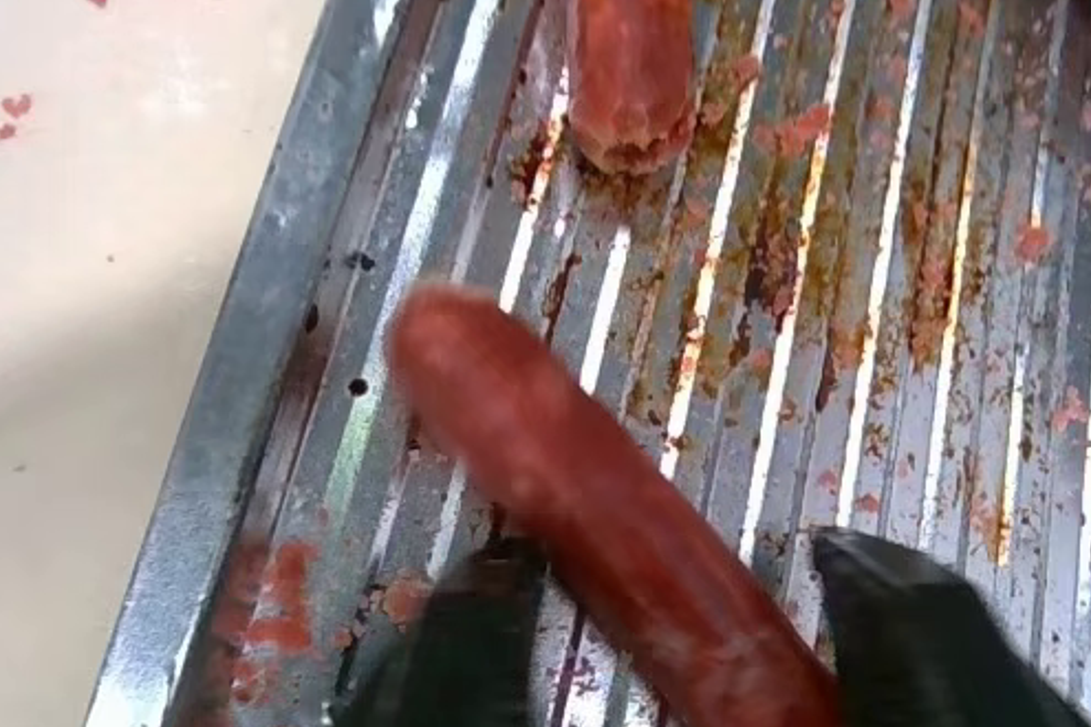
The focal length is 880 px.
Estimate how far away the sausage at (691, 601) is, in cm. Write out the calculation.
True size: about 1.7 cm
Edge pixels: (627, 656), (739, 561)
Size in the image = sqrt((739 - 627)^2 + (656 - 561)^2) = 147 px
Distance = focal length * true size / size in the image = 880 * 1.7 / 147 = 10.2 cm
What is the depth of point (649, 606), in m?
0.097
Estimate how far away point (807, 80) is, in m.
0.132
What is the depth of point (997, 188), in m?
0.135
